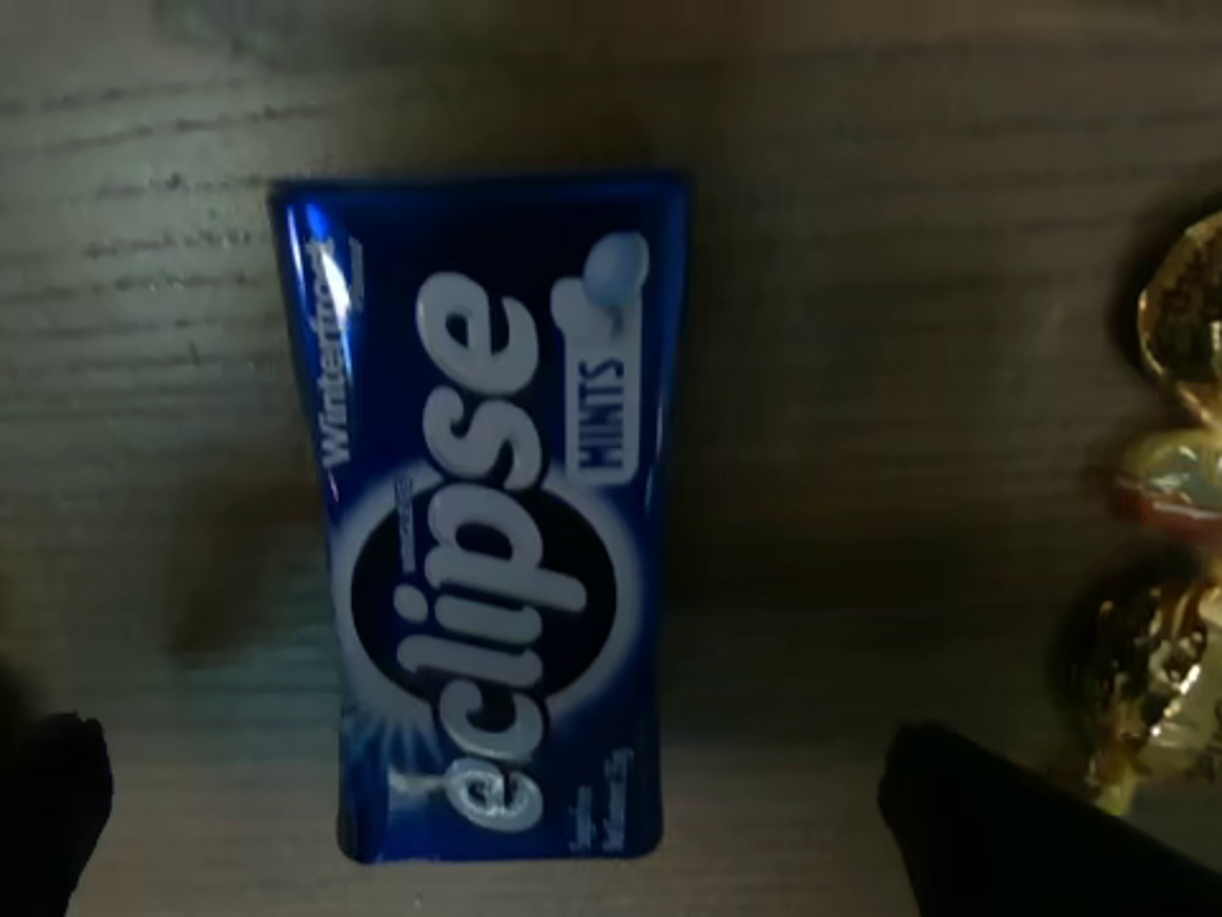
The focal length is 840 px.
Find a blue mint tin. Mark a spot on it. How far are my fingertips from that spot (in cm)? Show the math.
Where the fingertips would meet: at (507, 723), depth ≈ 9.9 cm
Blue mint tin: at (490, 513), depth ≈ 7.8 cm
Ahead = object depth - fingertip depth = 7.8 - 9.9 = -2.1 cm
Right of the fingertips ≈ -0.2 cm
Down from the fingertips ≈ -2.6 cm
Total distance = √(ahead² + right² + down²) = √((-2.1)² + (-0.2)² + (-2.6)²) = 3.3 cm
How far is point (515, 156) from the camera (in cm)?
9.0
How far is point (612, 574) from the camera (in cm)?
8.0
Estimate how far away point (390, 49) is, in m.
0.086
